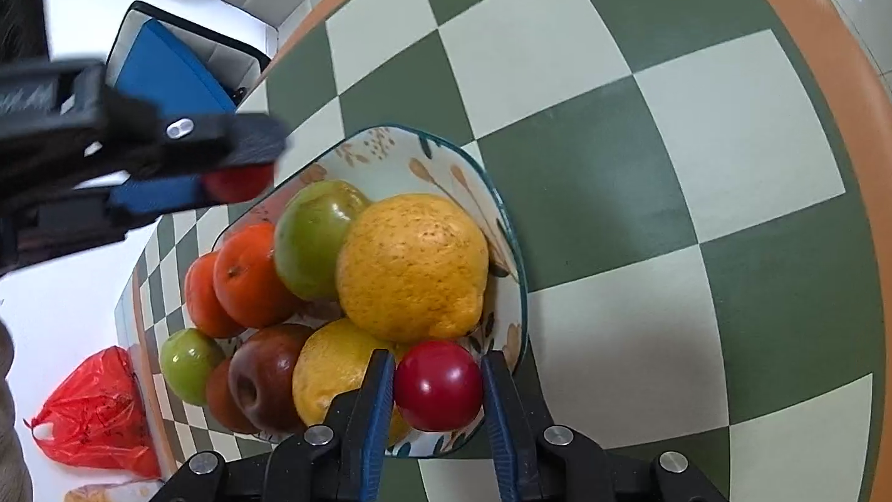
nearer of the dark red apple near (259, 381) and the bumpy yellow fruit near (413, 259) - the bumpy yellow fruit
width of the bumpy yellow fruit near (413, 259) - 5.4 cm
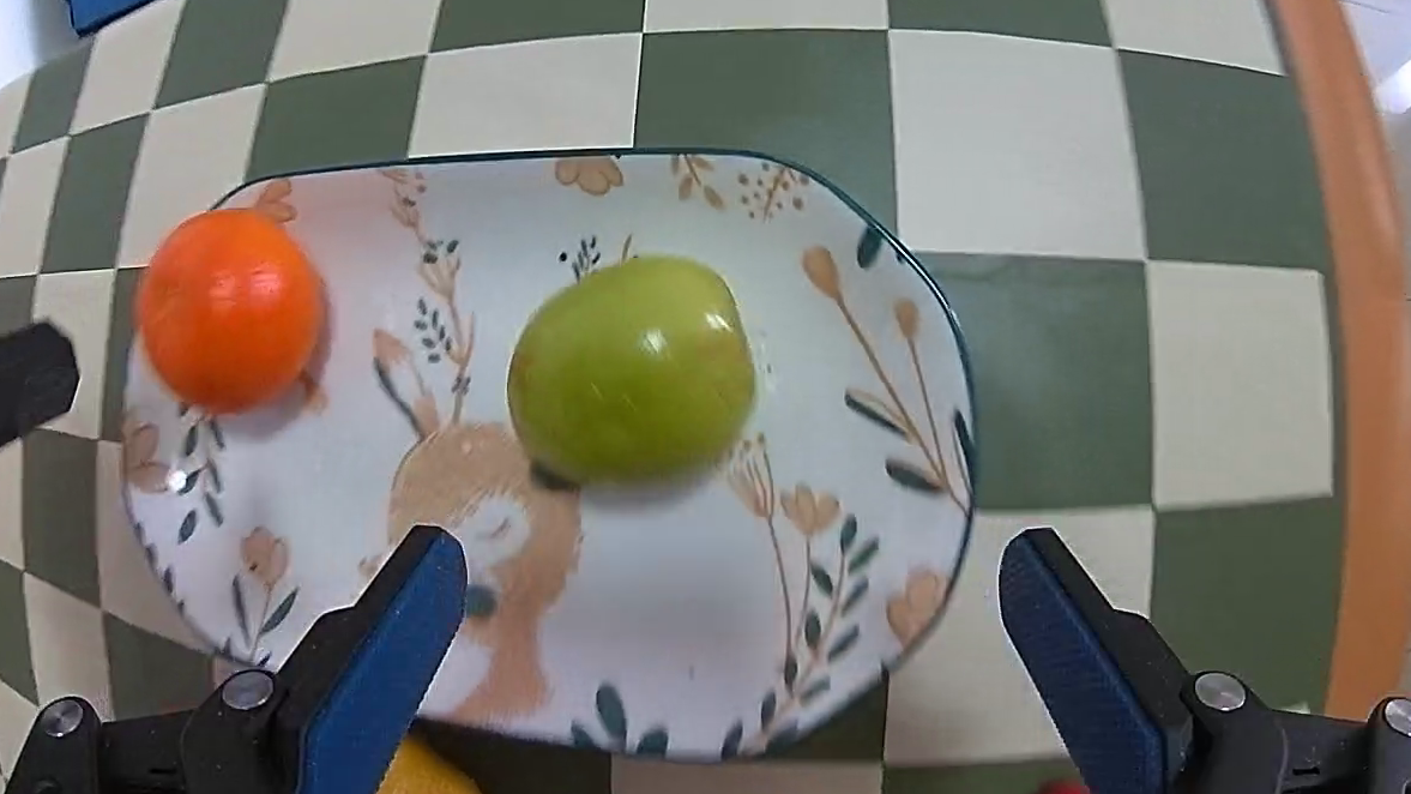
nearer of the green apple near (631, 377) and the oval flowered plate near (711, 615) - the green apple
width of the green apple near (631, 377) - 5.7 cm
